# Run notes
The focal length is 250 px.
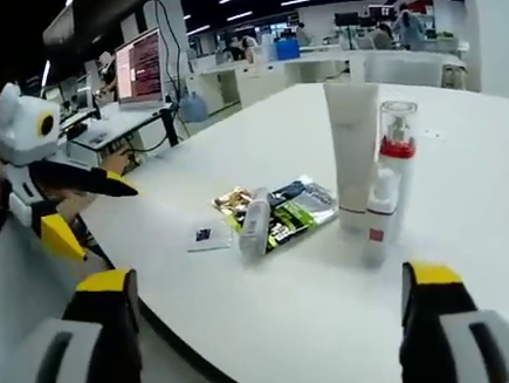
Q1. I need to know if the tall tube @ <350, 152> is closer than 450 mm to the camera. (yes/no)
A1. Yes

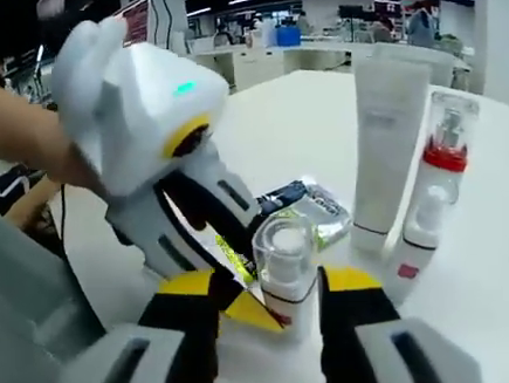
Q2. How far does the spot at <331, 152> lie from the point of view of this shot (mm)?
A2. Around 415 mm

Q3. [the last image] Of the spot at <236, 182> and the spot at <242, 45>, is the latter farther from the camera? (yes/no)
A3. Yes

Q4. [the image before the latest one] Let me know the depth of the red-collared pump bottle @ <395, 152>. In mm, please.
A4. Around 211 mm

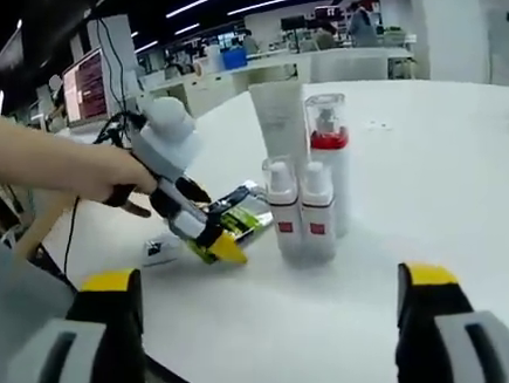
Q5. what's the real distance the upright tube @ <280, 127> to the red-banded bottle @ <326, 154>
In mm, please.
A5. Around 59 mm

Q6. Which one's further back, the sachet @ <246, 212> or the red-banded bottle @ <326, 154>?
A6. The sachet

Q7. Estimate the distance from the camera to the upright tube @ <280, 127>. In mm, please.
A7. Around 256 mm

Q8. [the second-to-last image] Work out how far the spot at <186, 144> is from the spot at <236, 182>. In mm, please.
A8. Around 69 mm

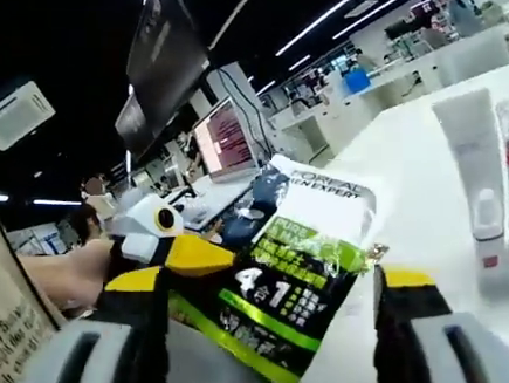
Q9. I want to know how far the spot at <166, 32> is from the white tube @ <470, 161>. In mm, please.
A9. Around 696 mm

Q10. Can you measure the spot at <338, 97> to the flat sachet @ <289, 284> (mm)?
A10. Around 3138 mm

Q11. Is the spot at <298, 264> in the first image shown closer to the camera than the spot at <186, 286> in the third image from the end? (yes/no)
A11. No

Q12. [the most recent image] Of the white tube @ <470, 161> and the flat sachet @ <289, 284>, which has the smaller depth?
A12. The flat sachet

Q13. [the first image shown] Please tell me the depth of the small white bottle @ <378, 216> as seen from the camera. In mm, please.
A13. Around 212 mm

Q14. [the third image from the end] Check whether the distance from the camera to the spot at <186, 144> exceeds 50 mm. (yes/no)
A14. Yes

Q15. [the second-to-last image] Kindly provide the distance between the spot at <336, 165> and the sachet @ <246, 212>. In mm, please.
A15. Around 173 mm

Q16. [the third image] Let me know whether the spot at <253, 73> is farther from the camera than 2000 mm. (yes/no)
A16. Yes

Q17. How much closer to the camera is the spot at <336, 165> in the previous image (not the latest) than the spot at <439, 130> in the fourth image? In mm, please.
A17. 278 mm

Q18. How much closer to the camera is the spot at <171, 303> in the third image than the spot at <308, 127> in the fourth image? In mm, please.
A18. 3644 mm

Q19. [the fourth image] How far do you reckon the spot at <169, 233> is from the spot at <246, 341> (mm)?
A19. Around 168 mm

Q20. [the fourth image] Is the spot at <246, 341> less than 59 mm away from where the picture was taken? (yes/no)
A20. No

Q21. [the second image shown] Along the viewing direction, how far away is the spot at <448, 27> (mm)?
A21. Around 2922 mm

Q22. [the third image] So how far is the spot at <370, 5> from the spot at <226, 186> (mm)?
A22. Around 5609 mm

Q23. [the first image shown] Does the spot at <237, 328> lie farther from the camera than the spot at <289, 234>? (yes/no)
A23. No

